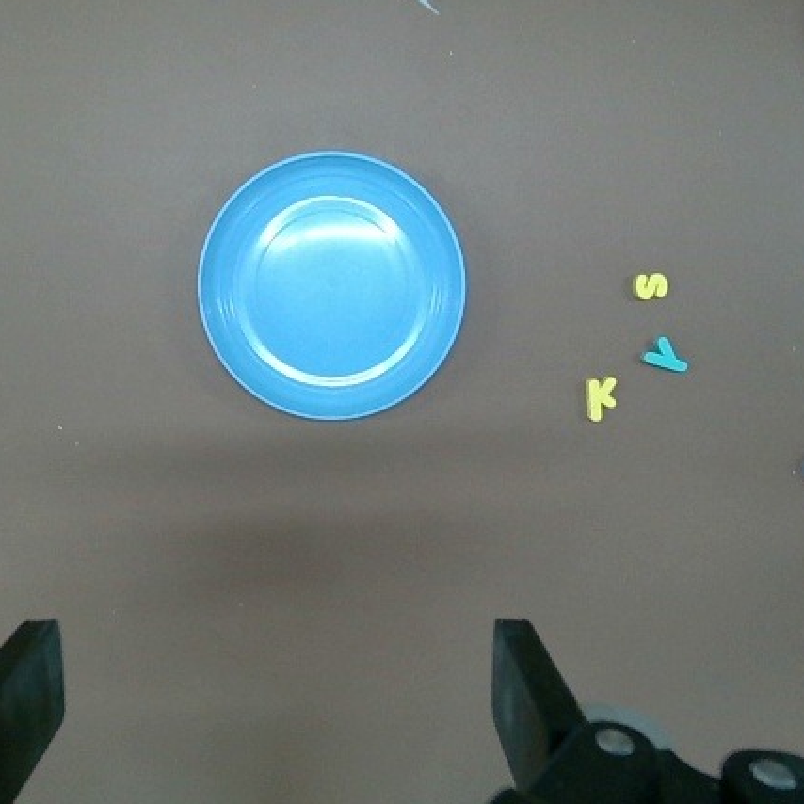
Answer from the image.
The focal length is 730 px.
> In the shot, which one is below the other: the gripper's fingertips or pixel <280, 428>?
the gripper's fingertips
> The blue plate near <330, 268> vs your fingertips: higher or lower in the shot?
higher
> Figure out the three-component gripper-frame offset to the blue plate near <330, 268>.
right by 1.3 cm, then up by 9.7 cm, then forward by 40.1 cm
